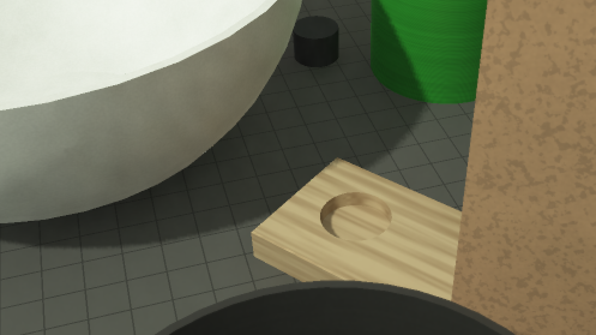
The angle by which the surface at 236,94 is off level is 70°.
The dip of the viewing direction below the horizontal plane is 39°.
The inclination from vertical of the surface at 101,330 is 90°.
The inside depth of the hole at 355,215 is 6 mm.
